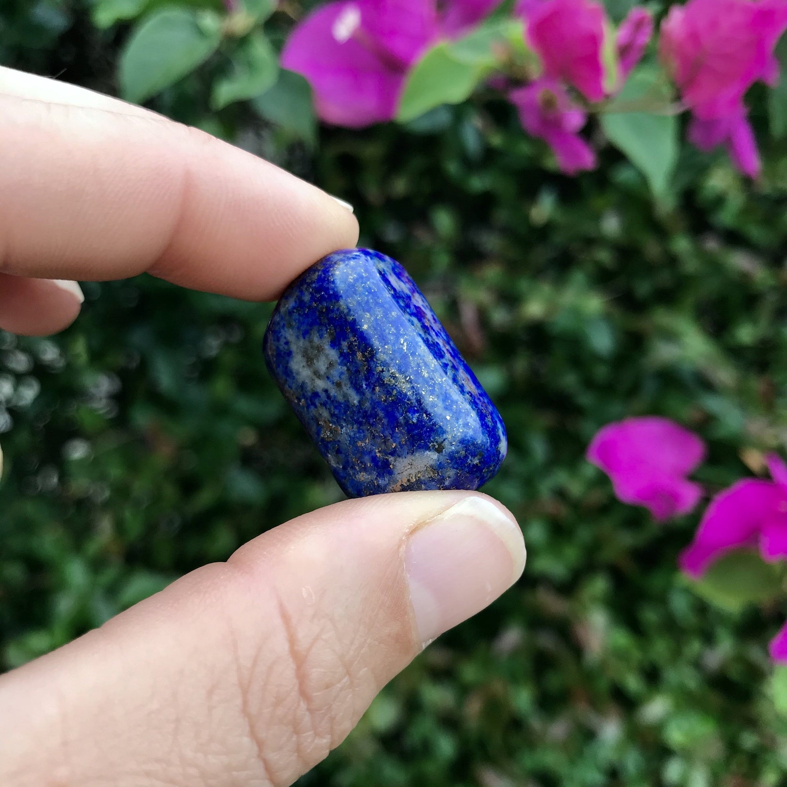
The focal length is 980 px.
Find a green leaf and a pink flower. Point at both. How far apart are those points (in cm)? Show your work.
Green leaf: at (644, 132), depth ≈ 27.2 cm
Pink flower: at (650, 462), depth ≈ 32.5 cm
Gap across the image ≈ 9.7 cm
Depth gap = 32.5 - 27.2 = 5.3 cm
Total distance = sqrt(gap across the image^2 + depth gap^2) = sqrt(9.7^2 + 5.3^2) = 11.1 cm
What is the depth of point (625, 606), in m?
0.40
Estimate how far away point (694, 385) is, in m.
0.36
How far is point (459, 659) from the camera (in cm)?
38.9
